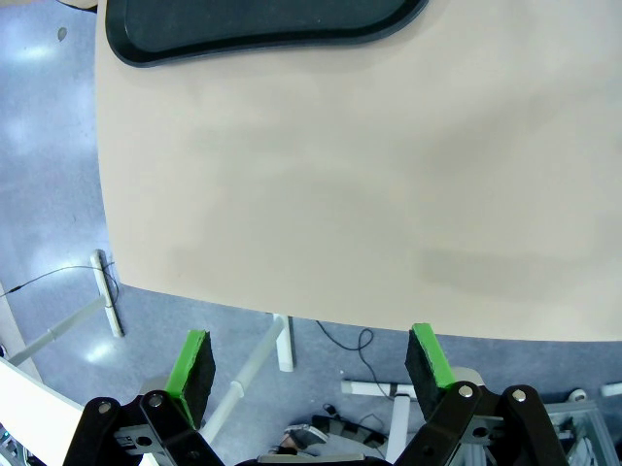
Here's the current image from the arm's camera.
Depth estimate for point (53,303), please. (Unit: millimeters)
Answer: About 1809 mm.
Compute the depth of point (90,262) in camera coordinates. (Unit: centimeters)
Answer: The depth is 155.9 cm.
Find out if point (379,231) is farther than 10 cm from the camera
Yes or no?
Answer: yes
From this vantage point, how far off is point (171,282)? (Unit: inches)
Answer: Looks like 12.2 in.
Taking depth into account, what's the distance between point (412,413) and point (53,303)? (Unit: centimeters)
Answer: ~215.5 cm
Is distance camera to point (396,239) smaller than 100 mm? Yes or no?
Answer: no
